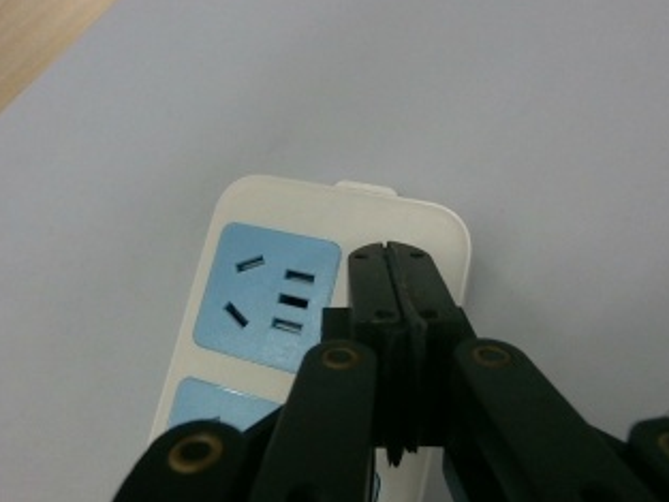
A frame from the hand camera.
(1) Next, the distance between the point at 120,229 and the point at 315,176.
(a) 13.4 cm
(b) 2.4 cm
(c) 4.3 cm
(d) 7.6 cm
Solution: (d)
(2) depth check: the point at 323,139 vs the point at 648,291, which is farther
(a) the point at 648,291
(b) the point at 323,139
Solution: (b)
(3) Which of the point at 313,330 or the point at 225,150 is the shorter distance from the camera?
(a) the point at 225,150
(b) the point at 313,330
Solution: (b)
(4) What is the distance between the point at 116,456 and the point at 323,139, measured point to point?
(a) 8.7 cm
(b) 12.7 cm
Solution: (b)
